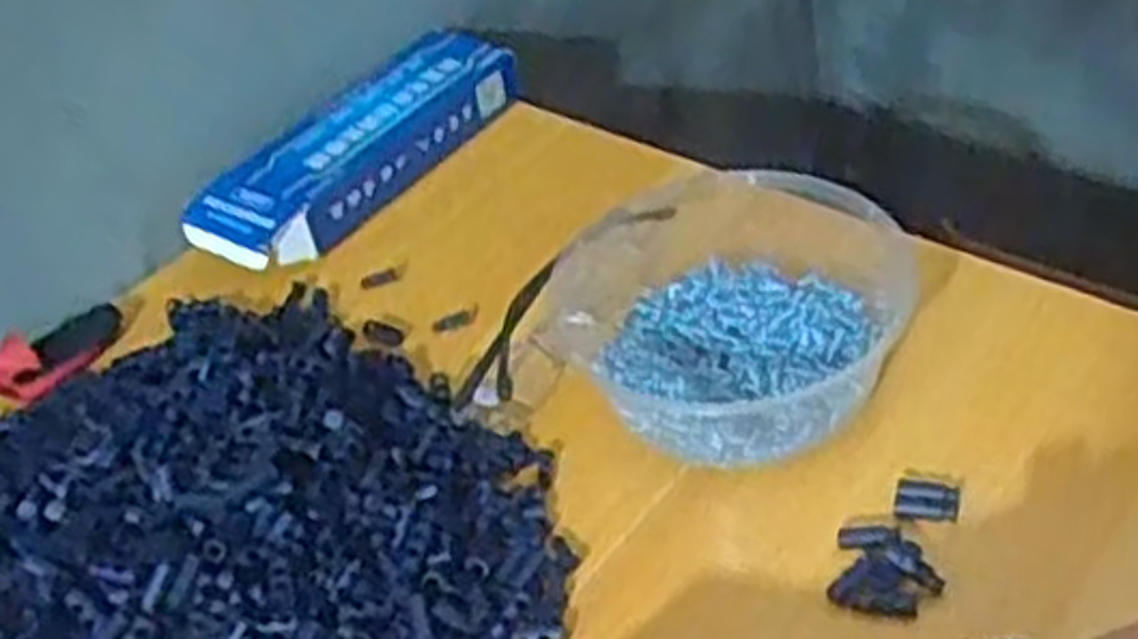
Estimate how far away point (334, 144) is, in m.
0.667
